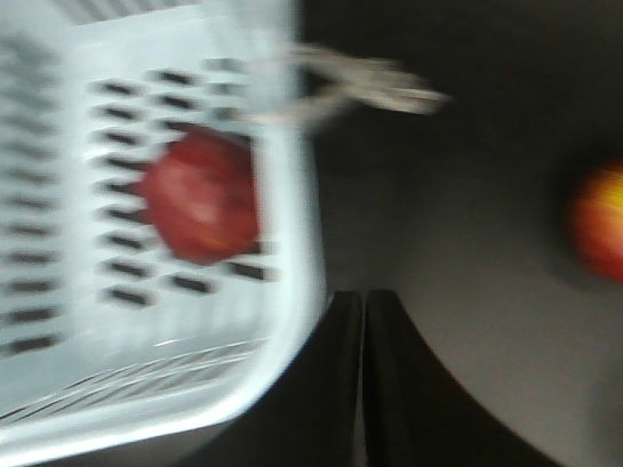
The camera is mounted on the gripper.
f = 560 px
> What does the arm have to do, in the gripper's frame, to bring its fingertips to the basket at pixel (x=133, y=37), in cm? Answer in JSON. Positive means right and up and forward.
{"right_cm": -16, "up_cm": 3, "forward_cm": 32}
